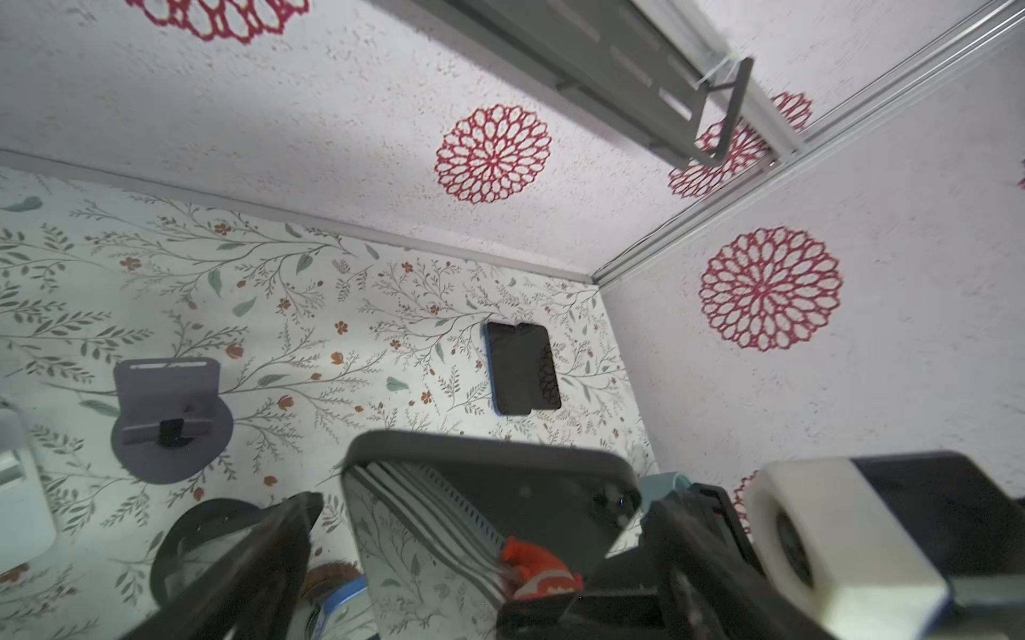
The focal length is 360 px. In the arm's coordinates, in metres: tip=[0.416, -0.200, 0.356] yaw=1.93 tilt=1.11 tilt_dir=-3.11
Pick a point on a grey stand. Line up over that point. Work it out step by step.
Grey stand: pixel (172, 428)
Spot straight below the gripper: (292, 539)
Gap right in the image ≈ -0.113 m
Gap up in the image ≈ 0.070 m
Image right, in the arm's axes = (cos(yaw), sin(yaw)) = (cos(1.93), sin(1.93)) = (-0.352, 0.936)
Image up, in the arm's axes = (-sin(yaw), cos(yaw)) = (-0.936, -0.352)
Move = gap right × image right + gap up × image up = -0.113 × (-0.352, 0.936) + 0.070 × (-0.936, -0.352) = (-0.026, -0.130) m
Target = tip + move = (0.416, -0.200) + (-0.026, -0.130) = (0.390, -0.330) m
Distance to move = √((-0.026)² + (-0.130)²) = 0.133 m
Lined up to begin with (within 0.02 m)? 0.133 ≥ 0.02, so no
